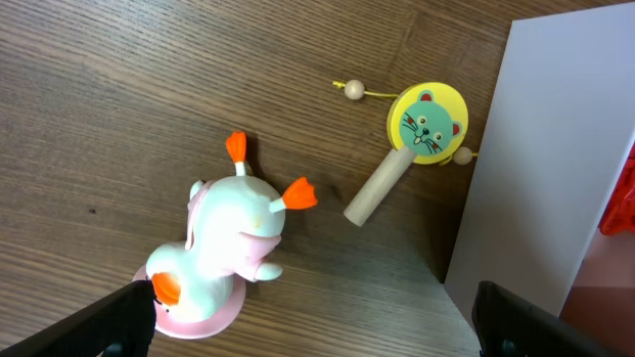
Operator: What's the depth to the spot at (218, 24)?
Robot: 181 mm.
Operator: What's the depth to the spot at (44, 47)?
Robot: 177 mm.
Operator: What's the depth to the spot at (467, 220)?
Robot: 227 mm.
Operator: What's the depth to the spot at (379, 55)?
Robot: 194 mm.
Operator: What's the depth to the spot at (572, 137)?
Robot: 146 mm.
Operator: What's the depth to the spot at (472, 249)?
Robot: 214 mm.
